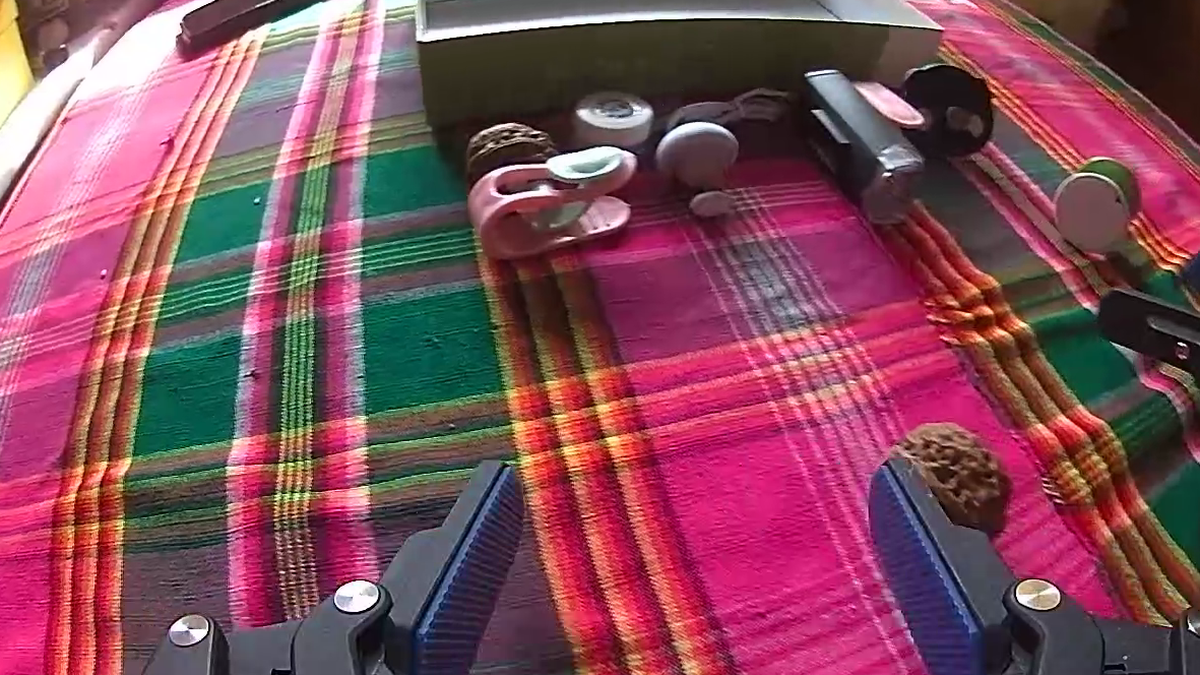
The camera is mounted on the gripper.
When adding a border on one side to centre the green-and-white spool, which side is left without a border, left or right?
left
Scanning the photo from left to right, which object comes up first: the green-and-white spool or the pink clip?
the pink clip
